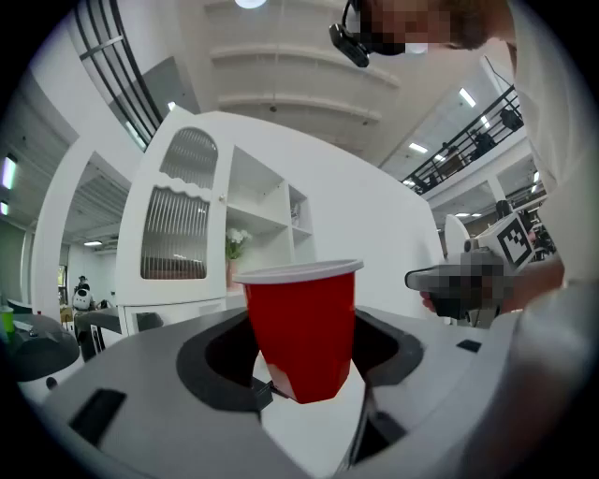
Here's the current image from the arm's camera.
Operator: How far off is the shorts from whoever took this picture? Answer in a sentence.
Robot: I can't spot any shorts.
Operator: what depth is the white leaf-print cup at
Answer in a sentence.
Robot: I can't see the white leaf-print cup here.
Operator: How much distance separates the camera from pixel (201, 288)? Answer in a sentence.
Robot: Pixel (201, 288) appears at a camera distance of 33.5 cm.
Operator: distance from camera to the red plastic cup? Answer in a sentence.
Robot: Relative to the camera, the red plastic cup sits at a depth of 4.9 cm.
